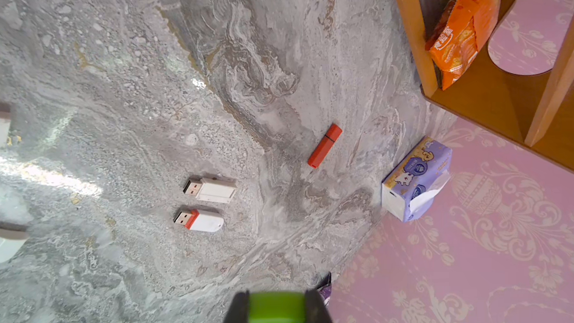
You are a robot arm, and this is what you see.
If I drag the red drive straight away from the tissue pack, which way does it move in the image, left or right?
left
Would it be wrong to deny that the tissue pack is to the right of the red drive, from the camera's perspective?
yes
Towing the tissue pack and the red drive away from the lens together, is the red drive the trailing one?
yes
Suppose a laser rangefinder on the camera measures both. Which reflection returns sooner, the tissue pack or the red drive?
the red drive
